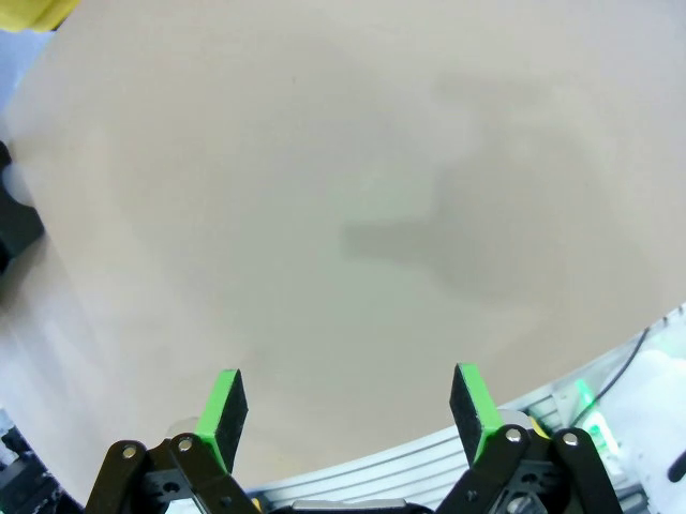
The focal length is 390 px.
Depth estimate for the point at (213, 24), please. 28.1 centimetres
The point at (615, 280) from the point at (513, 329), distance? 10.3 centimetres
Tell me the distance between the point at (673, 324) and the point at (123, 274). 68.3 centimetres
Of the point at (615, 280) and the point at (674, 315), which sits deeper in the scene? the point at (674, 315)
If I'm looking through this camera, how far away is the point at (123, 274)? 36.6 centimetres
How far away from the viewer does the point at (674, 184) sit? 24.4 centimetres
